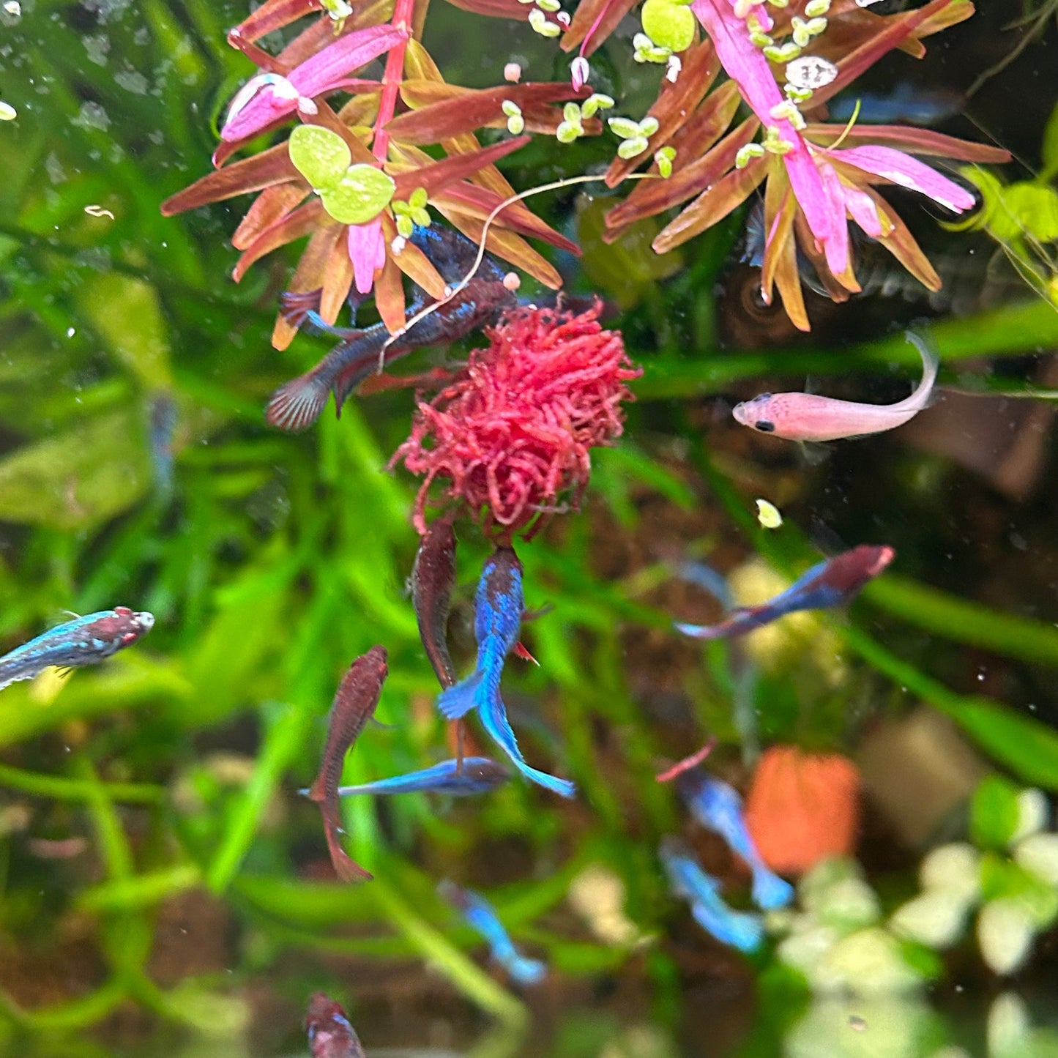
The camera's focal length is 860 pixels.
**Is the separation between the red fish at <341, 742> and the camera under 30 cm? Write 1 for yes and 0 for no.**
1

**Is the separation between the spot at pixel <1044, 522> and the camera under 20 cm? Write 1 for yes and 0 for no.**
1

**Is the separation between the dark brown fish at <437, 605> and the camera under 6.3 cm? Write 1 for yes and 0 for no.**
0

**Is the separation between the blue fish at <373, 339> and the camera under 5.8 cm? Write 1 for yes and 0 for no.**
0

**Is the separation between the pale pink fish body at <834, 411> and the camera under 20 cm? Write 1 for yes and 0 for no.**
1

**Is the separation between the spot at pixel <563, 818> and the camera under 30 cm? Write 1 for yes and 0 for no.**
1

